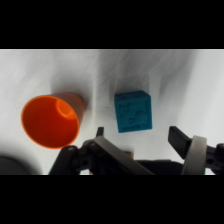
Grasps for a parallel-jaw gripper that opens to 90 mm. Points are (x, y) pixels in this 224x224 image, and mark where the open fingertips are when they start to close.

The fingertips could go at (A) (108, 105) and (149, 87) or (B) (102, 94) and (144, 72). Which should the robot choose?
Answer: A

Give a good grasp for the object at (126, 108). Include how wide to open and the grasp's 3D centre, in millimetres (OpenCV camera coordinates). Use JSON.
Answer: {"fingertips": [[109, 112], [153, 106]], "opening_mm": 77, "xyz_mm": [33, -7, 213]}

